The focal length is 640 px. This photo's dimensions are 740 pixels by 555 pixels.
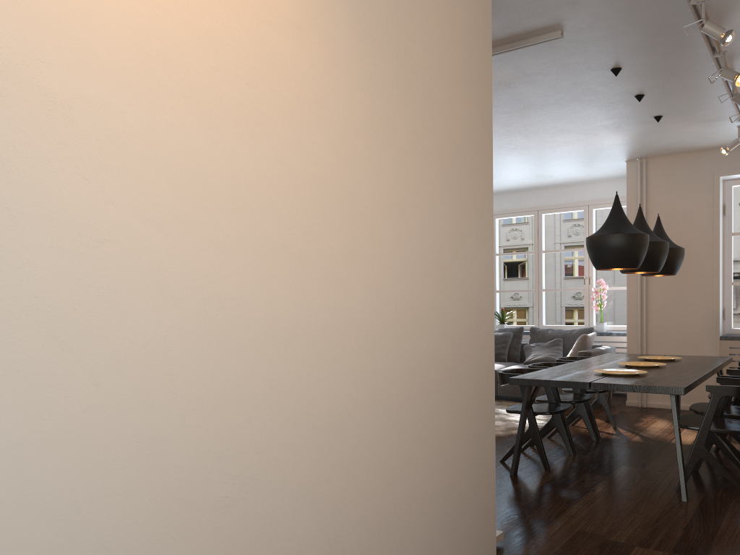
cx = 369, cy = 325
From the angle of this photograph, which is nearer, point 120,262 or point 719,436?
point 120,262

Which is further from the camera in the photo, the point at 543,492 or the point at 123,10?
the point at 543,492

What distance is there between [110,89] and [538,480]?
3.74 meters

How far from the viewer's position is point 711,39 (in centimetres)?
391

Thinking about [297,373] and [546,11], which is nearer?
[297,373]

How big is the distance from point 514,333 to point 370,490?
6.72m

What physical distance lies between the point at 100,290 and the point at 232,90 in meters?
0.60

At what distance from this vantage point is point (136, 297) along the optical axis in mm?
1321

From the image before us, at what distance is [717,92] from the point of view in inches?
194

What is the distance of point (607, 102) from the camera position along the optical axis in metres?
5.13

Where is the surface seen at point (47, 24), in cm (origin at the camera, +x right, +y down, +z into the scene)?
(-59, -55, 117)

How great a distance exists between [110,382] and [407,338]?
1.13 m

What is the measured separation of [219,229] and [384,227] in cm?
70

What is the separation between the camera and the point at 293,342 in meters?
1.72

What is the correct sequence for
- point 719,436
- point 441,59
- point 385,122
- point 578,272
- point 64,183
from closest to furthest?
point 64,183 → point 385,122 → point 441,59 → point 719,436 → point 578,272

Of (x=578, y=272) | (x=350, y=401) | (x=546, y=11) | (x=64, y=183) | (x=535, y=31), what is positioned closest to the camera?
(x=64, y=183)

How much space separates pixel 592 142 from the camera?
6.38 metres

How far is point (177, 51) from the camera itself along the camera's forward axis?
1402 millimetres

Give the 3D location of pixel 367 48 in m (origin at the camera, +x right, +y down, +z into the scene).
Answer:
(-0.01, -0.86, 1.99)

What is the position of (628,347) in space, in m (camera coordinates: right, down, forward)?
(2.95, 0.26, 7.30)

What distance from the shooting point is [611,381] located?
4.08m

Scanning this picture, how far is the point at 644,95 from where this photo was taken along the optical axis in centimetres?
496

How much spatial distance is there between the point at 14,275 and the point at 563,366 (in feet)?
15.0
